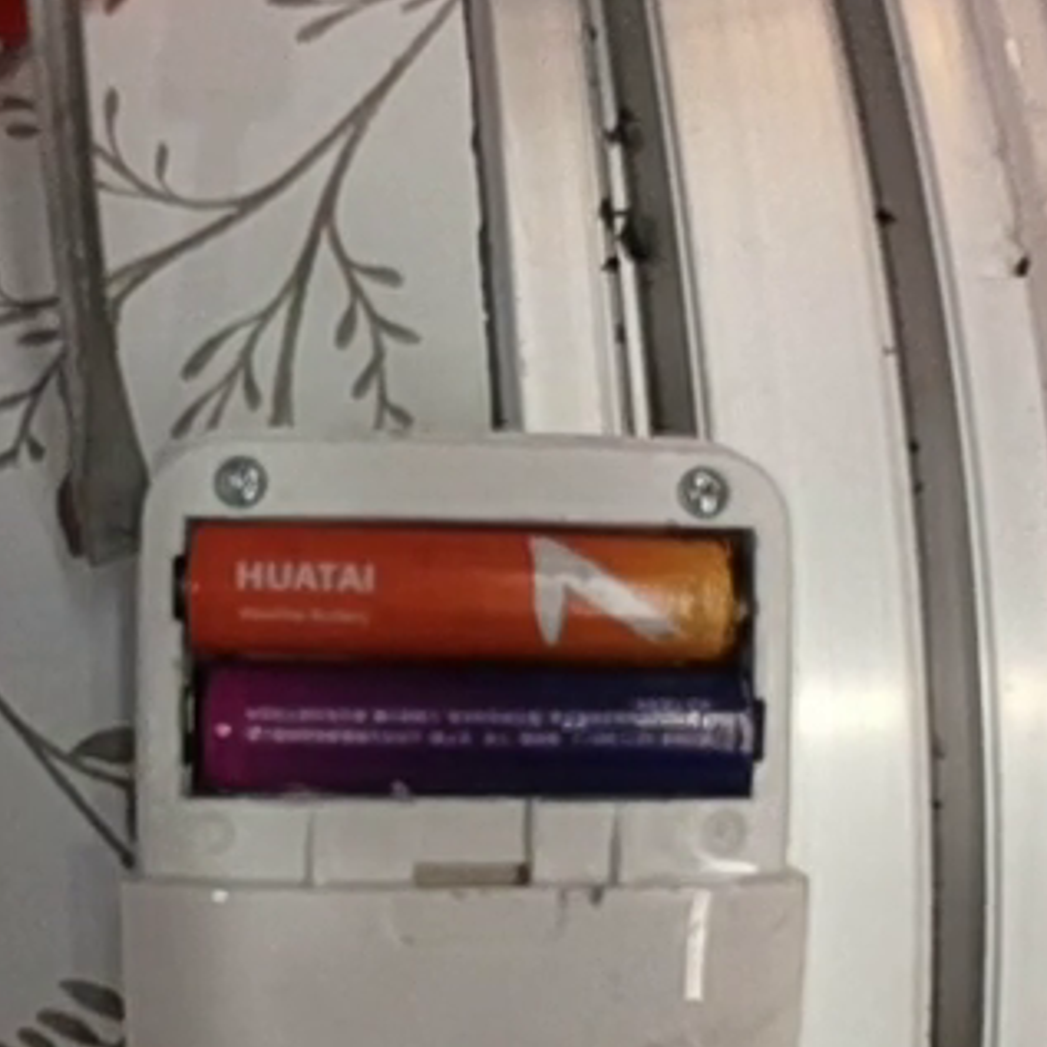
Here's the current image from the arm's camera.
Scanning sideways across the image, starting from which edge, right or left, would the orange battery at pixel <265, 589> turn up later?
Right.
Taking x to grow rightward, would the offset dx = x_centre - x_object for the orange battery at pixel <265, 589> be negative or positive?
Positive.
